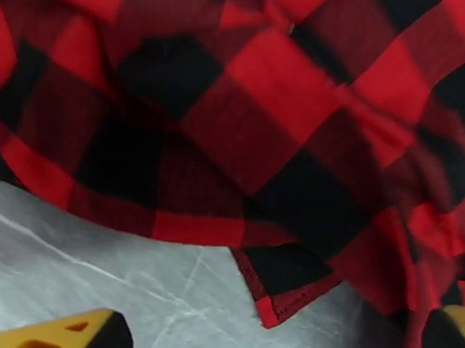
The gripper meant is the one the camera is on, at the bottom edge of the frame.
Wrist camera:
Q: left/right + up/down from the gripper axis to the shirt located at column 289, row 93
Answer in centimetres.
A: right 0.2 cm, up 3.1 cm
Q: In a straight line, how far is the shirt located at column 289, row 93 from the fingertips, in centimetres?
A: 8.3 cm
